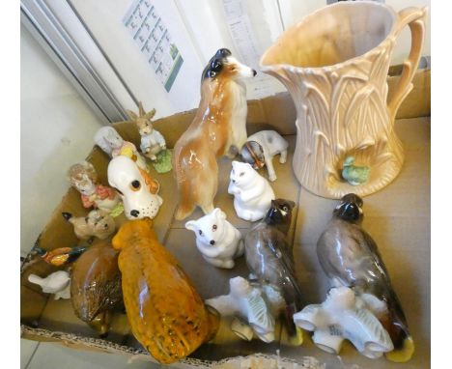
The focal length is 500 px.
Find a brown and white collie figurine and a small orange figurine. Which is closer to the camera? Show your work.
Brown and white collie figurine: at (211, 133), depth ≈ 62.4 cm
Small orange figurine: at (159, 296), depth ≈ 47.6 cm
Compare the depths: 47.6 < 62.4
Answer: small orange figurine
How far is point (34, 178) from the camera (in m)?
0.68
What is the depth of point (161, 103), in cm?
82.6
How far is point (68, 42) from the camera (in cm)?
67.4
